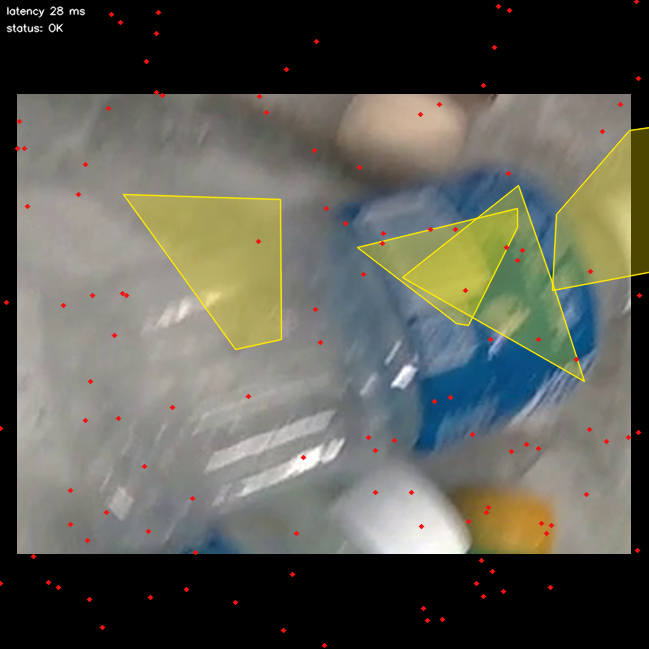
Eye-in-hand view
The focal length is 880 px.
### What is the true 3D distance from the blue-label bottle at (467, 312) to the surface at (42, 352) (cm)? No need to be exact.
11 cm

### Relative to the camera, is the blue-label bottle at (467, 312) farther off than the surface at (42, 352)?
no

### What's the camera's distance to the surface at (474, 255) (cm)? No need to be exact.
19 cm

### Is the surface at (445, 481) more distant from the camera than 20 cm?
yes

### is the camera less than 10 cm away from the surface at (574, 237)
no

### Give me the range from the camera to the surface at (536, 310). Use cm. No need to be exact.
19 cm

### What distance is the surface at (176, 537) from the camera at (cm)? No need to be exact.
22 cm

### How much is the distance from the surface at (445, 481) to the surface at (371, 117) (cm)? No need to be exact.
10 cm

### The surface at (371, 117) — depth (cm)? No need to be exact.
23 cm

